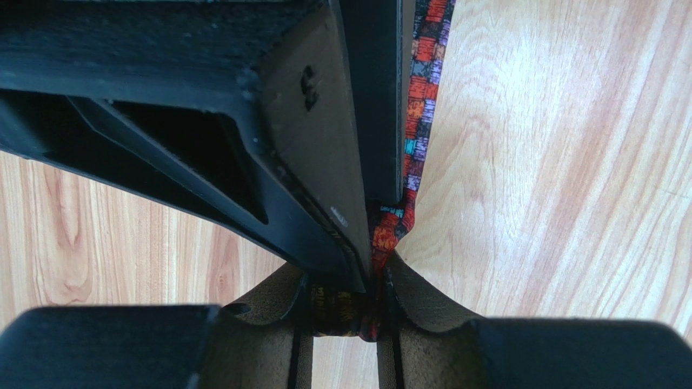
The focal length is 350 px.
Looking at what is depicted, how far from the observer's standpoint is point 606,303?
0.14m

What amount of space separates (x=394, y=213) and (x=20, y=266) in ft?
0.74

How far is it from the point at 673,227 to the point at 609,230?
21 millimetres

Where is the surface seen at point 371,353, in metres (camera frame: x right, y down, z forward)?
(0.010, 0.074, 0.167)

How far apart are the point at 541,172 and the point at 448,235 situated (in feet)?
0.14

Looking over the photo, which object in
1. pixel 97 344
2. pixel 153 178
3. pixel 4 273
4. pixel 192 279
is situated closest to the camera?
pixel 97 344

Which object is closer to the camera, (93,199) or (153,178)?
(153,178)

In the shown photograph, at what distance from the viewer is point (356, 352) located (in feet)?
0.55

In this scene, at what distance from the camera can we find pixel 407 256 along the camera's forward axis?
0.500 feet

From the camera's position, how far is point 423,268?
0.15 m

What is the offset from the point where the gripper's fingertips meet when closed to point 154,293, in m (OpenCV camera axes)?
(-0.104, 0.032, 0.038)

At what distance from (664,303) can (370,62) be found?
14.7 centimetres

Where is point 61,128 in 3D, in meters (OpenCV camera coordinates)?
(-0.054, -0.013, 0.065)

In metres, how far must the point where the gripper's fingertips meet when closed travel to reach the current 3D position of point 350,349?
0.06

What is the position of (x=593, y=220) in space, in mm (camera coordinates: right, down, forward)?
(93, 9, 134)

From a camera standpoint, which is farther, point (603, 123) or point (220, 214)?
point (603, 123)

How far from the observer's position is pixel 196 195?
0.253 feet

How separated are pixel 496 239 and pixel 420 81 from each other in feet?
0.23

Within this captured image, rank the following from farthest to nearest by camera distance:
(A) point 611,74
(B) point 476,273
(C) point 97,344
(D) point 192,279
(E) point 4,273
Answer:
(E) point 4,273, (D) point 192,279, (B) point 476,273, (A) point 611,74, (C) point 97,344

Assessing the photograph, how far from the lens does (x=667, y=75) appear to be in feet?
0.39

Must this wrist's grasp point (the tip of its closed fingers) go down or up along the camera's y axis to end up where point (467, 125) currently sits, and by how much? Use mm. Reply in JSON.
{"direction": "up", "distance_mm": 47}

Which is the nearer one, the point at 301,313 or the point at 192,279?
the point at 301,313

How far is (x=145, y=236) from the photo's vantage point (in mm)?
180

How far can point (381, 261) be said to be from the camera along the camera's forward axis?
0.11m

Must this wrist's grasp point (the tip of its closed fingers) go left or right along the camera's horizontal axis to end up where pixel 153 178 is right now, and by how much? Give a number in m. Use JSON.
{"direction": "left", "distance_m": 0.041}

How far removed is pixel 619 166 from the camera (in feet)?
0.42
